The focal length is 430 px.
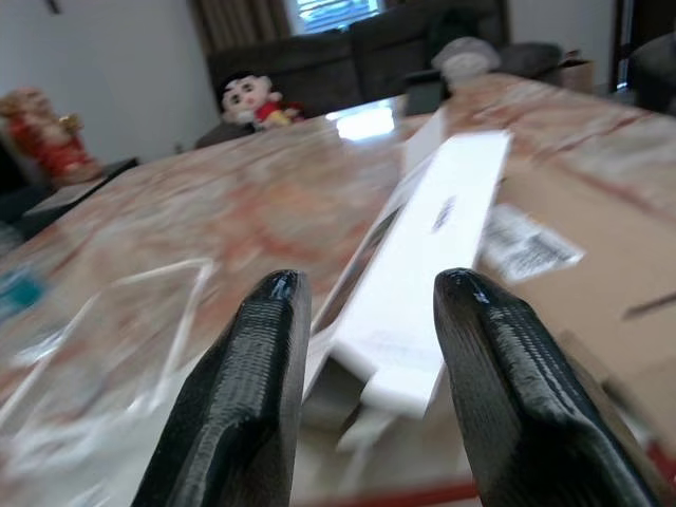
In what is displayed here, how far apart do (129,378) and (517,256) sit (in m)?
0.282

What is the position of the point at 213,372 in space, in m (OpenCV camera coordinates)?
(-0.018, 0.017, 0.063)

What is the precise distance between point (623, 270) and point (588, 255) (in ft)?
0.079

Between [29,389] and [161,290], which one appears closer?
[29,389]

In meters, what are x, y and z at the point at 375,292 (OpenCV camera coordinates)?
(0.019, 0.020, 0.238)

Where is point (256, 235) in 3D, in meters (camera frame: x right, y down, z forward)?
(-0.091, -0.021, 0.464)

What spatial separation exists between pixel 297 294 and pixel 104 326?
351 mm

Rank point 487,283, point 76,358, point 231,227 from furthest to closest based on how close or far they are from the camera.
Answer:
point 231,227
point 76,358
point 487,283

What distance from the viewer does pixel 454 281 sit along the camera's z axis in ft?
0.293

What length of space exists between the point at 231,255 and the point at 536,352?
1.294 feet

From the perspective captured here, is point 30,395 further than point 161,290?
No

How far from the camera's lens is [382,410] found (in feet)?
0.666

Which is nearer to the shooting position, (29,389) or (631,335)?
(631,335)

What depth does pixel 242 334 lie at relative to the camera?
0.222 ft

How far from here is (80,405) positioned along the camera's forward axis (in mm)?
289

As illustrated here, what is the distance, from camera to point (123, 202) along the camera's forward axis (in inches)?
29.42

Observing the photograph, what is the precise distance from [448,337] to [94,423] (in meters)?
0.267

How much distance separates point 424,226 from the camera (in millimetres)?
289

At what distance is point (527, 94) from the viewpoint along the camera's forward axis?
703 millimetres

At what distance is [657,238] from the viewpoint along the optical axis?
27.6 centimetres

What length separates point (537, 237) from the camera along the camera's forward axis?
1.014ft

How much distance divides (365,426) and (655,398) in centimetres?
12.6

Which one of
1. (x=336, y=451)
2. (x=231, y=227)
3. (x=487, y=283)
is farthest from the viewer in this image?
(x=231, y=227)
